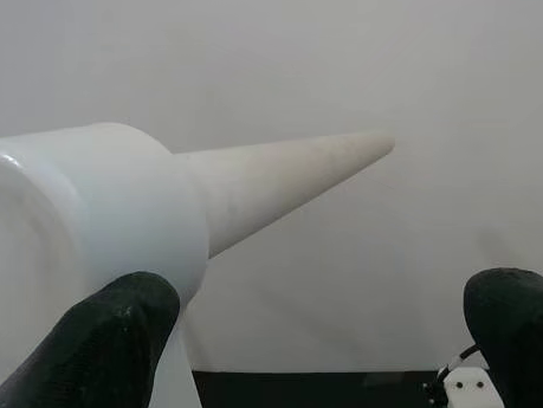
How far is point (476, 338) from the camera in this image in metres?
0.098

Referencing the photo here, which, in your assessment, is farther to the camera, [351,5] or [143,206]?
[351,5]

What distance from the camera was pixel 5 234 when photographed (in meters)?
0.102

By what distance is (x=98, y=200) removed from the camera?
0.325 ft

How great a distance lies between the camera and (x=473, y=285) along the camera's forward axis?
99 mm

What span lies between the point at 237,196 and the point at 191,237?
0.041 m

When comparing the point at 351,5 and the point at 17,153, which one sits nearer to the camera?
the point at 17,153

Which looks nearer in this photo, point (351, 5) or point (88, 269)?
point (88, 269)

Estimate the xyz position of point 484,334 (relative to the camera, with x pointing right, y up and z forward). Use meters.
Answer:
(0.042, -0.025, 0.092)

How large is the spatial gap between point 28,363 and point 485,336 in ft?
0.261

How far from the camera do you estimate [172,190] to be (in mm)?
117

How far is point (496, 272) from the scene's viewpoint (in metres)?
0.097

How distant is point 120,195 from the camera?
104mm

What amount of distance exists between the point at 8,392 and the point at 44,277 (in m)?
0.040

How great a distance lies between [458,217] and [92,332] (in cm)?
57.0

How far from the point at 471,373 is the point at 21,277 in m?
0.409

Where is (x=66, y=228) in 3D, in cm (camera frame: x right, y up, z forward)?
(-3.9, -0.5, 9.4)

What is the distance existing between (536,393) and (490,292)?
2.2cm

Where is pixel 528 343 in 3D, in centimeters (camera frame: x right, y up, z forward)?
(4.2, -2.3, 7.6)

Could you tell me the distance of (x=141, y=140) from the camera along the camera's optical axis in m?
0.123

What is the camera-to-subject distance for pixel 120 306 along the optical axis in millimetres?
78
